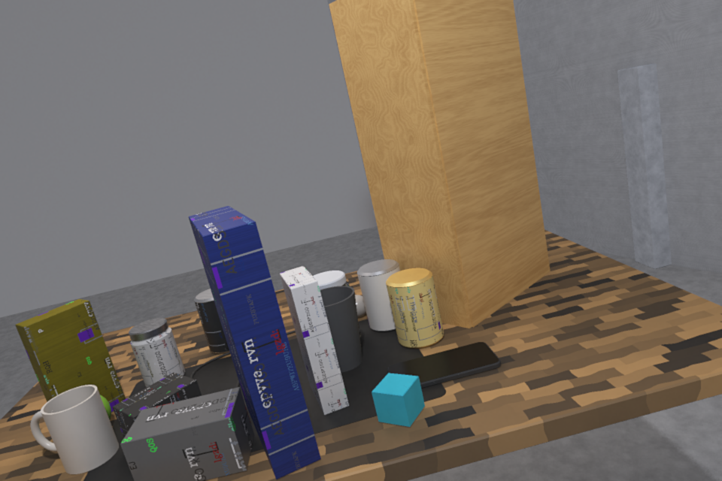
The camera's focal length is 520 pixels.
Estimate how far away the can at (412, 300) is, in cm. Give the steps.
Physical size ≈ 12.3 cm
Opposite edges: (407, 269), (422, 347)
Size in the image = √((422 - 407)² + (347 - 269)²) = 79 px
Depth = focal length × physical size / size in the image = 520 × 12.3 / 79 = 81.0 cm
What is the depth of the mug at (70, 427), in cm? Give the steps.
Physical size ≈ 11.1 cm
Opposite edges: (58, 394), (87, 470)
Size in the image = √((87 - 58)² + (470 - 394)²) = 81 px
Depth = focal length × physical size / size in the image = 520 × 11.1 / 81 = 71.3 cm
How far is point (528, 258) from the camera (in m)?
0.944
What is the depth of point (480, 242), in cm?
84.5
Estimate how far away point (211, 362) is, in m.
0.932
